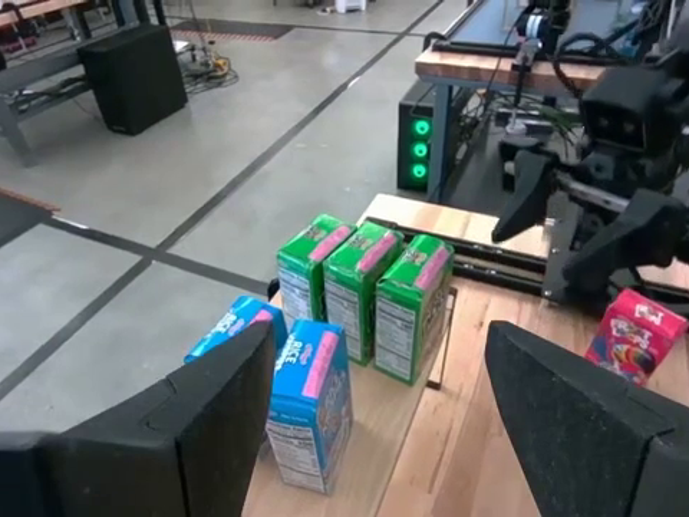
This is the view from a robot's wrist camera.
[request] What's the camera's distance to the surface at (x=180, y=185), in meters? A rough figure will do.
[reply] 2.69
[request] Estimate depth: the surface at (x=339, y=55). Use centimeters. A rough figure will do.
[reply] 437
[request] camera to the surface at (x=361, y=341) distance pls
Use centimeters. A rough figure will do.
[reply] 44
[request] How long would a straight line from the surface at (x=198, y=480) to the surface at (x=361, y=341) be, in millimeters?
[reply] 379
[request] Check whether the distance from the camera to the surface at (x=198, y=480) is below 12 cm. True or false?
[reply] true
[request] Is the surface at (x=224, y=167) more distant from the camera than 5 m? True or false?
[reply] false
